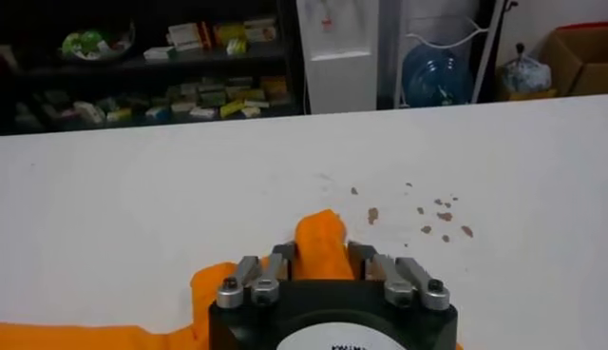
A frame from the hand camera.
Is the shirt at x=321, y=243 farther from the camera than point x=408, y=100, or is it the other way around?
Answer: point x=408, y=100
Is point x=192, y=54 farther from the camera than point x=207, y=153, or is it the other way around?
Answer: point x=192, y=54
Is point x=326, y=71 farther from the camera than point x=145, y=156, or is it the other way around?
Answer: point x=326, y=71
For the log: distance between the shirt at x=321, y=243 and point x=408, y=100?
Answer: ~51.7 inches
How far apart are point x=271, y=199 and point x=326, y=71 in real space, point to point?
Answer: ~44.8 inches
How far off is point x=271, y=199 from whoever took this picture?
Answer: ~10.9 inches
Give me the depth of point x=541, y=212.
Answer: ~9.2 inches
